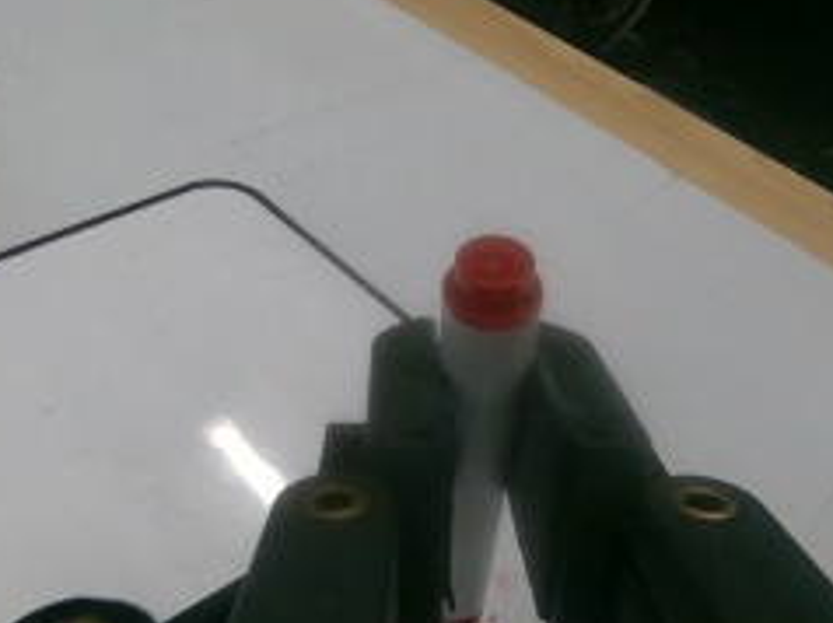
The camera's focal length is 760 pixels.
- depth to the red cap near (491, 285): 0.085 m.
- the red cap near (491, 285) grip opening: 0.011 m.
